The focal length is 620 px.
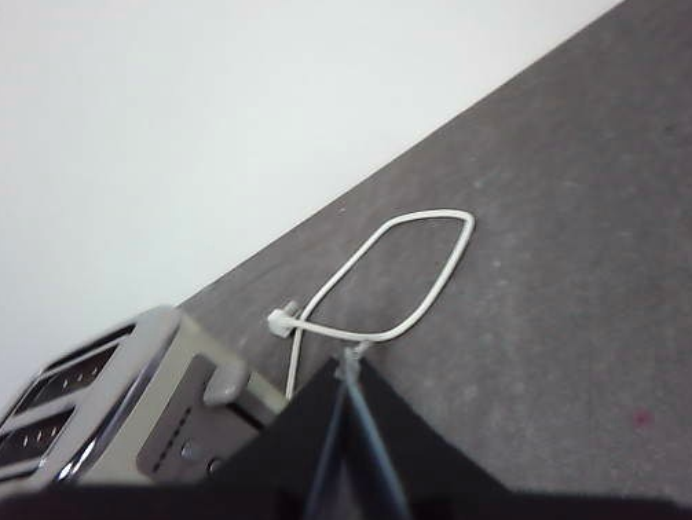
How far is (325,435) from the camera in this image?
3.71 inches

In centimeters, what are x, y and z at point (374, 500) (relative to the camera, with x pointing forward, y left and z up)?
(9.6, -0.4, -3.7)

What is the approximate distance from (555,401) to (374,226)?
380mm

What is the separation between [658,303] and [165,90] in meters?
0.646

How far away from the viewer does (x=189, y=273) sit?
98.5 centimetres

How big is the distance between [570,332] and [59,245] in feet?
2.669

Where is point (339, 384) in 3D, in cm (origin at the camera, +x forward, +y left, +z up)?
(11.3, 0.1, -2.3)

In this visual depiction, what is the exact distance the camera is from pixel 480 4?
706 millimetres

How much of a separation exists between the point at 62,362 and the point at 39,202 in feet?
1.644

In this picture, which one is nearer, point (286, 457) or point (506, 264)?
point (286, 457)

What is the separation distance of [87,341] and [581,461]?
35.9 centimetres

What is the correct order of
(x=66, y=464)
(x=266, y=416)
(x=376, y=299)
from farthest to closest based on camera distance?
1. (x=376, y=299)
2. (x=266, y=416)
3. (x=66, y=464)

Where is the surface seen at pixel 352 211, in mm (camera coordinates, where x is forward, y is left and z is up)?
(803, -9, 64)

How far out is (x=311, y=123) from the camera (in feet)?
2.665

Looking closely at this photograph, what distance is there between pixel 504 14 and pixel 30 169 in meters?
0.670

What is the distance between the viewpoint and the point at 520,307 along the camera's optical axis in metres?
0.459

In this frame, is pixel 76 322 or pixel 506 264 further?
pixel 76 322

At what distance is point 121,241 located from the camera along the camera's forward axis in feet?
3.130

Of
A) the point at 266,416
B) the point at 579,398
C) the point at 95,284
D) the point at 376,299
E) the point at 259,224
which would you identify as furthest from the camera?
the point at 95,284

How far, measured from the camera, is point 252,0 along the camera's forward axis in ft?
2.377

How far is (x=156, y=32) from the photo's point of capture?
0.755 metres

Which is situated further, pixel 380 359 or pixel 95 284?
pixel 95 284

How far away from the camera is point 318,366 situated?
0.595m
